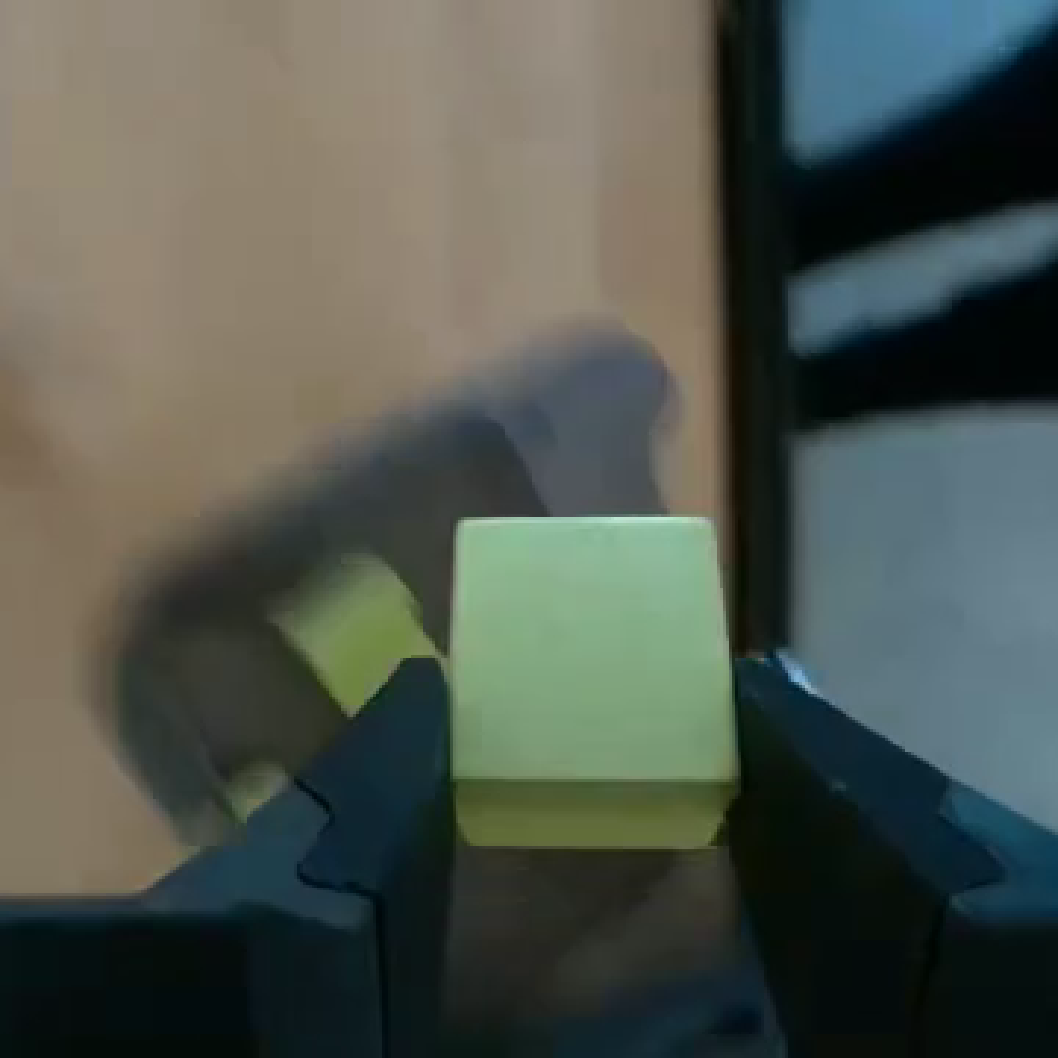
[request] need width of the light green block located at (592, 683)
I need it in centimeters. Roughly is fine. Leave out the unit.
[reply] 3
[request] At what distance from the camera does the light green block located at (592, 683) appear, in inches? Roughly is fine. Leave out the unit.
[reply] 4
